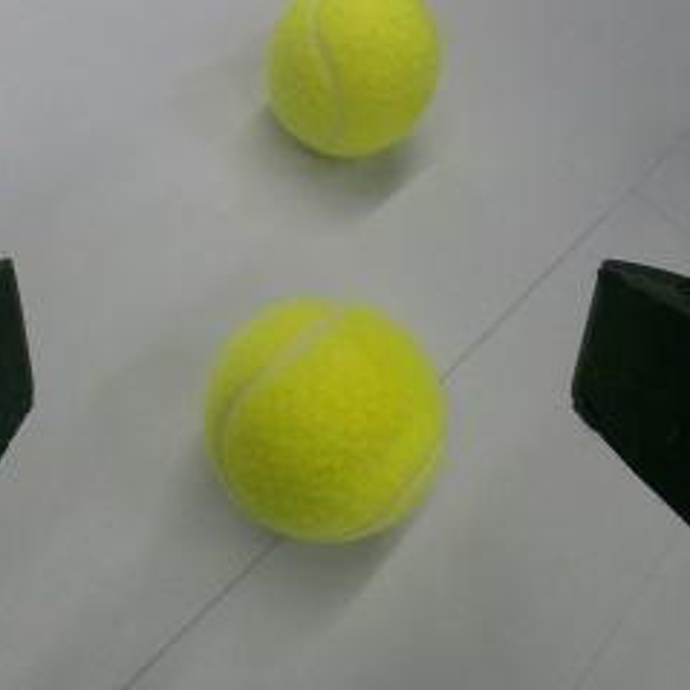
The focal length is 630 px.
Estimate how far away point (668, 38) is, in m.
0.340
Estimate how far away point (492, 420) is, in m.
0.222
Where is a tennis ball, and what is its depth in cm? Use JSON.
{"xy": [324, 391], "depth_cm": 14.7}
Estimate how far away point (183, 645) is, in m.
0.176
